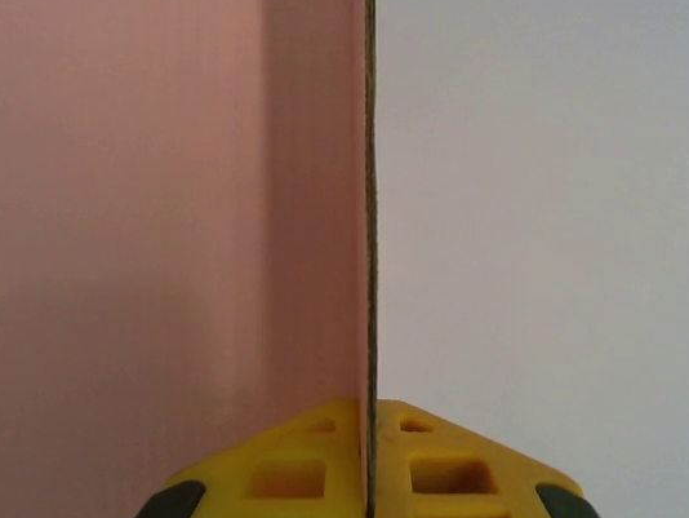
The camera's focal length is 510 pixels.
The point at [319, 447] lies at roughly 7.5 cm from the camera.
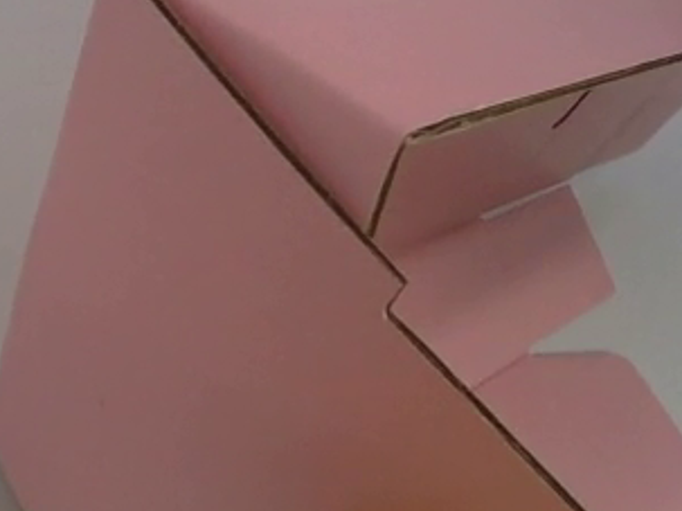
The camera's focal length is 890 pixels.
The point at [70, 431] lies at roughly 11.9 cm from the camera.
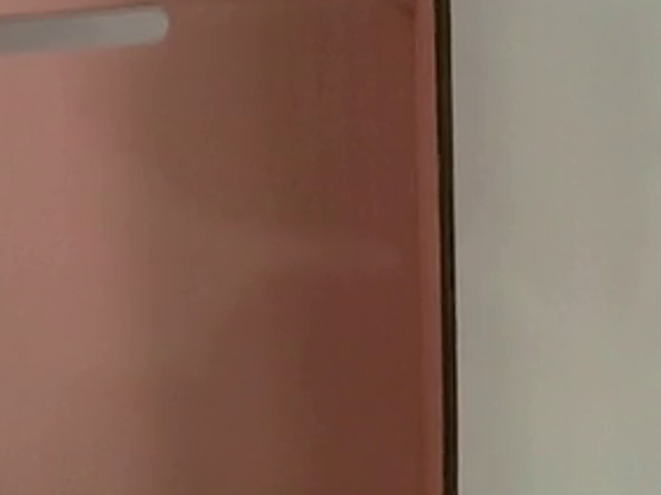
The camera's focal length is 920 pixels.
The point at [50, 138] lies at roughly 18.7 cm from the camera.
